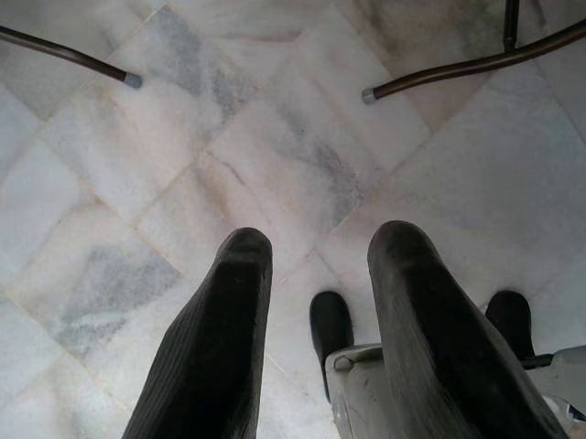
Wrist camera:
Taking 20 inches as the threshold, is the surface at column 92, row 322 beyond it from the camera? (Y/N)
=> Y.
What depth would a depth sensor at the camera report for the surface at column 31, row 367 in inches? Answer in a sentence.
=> In camera coordinates, the surface at column 31, row 367 has a depth of 26.5 inches.
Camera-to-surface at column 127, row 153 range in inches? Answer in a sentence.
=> The surface at column 127, row 153 has a depth from the camera of 27.2 inches.
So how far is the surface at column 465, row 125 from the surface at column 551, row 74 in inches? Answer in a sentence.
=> The direct distance between the surface at column 465, row 125 and the surface at column 551, row 74 works out to 7.1 inches.
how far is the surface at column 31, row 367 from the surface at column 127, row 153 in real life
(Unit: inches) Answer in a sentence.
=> As the crow flies, the surface at column 127, row 153 to the surface at column 31, row 367 is 16.9 inches.
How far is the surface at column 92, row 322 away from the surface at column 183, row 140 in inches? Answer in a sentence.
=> The actual distance between the surface at column 92, row 322 and the surface at column 183, row 140 is close to 14.7 inches.
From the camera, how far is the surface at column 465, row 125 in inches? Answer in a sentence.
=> The scene depth at the surface at column 465, row 125 is 26.1 inches.
